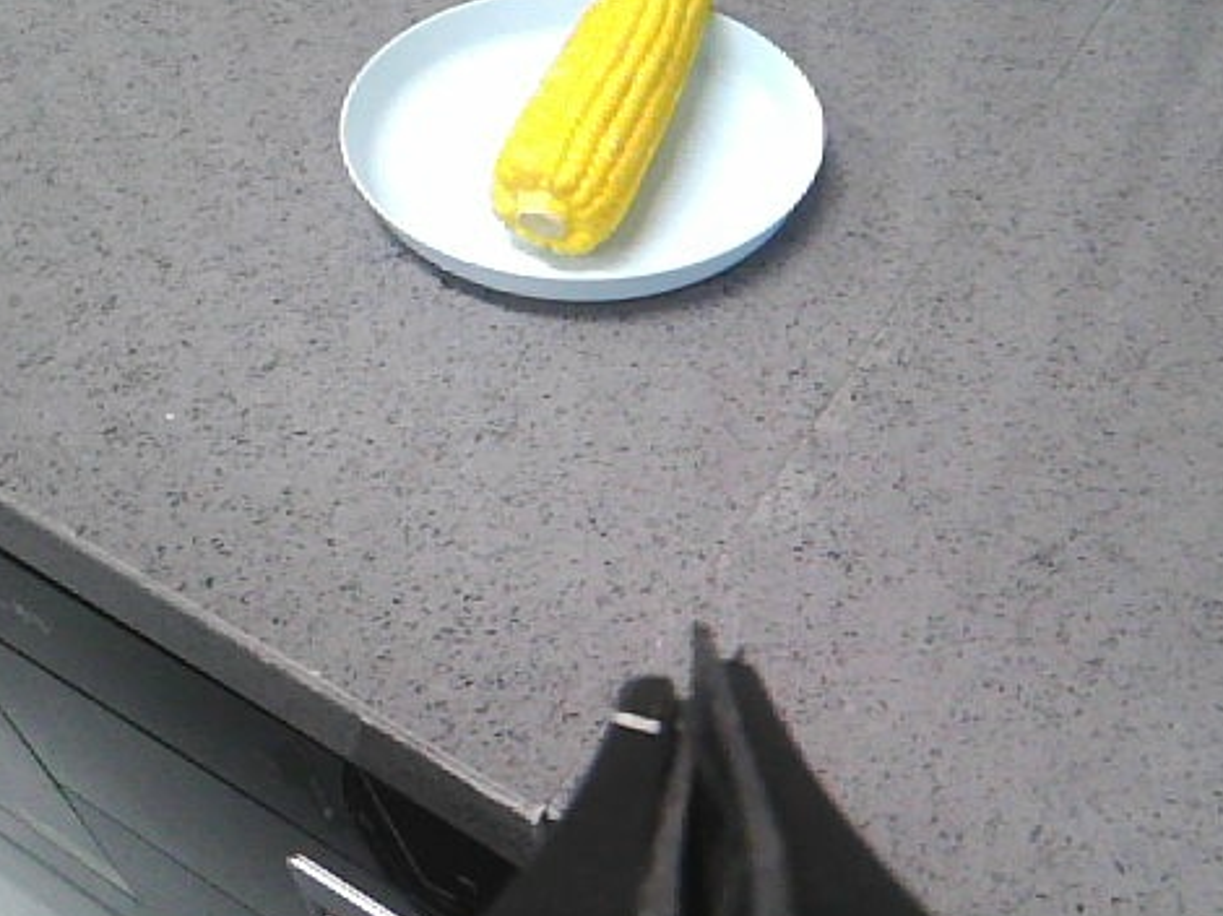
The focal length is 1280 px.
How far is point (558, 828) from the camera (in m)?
0.086
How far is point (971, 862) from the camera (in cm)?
32.7
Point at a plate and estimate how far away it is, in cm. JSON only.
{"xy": [435, 100], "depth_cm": 51.9}
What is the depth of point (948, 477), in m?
0.408
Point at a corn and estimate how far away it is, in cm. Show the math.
Position in the image: (581, 149)
Opposite edges: (559, 59), (673, 116)
Apparent size = √((673 − 559)² + (116 − 59)²) = 127 px
True size ≈ 4.7 cm
Distance = focal length × true size ÷ apparent size = 1280 × 4.7 ÷ 127 = 47.4 cm
